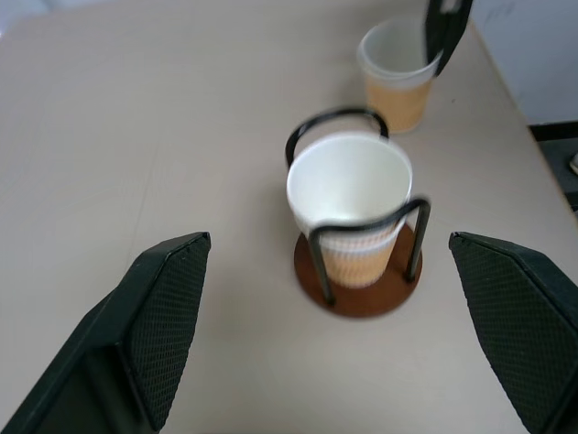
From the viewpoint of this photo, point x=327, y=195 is 0.267 m away.
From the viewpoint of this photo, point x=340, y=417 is 0.244 m away.
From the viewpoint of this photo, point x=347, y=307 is 0.275 m away.
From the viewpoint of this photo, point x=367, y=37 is 0.320 m away.
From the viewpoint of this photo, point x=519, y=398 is 0.072 m away.
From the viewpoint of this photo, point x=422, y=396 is 0.241 m away.
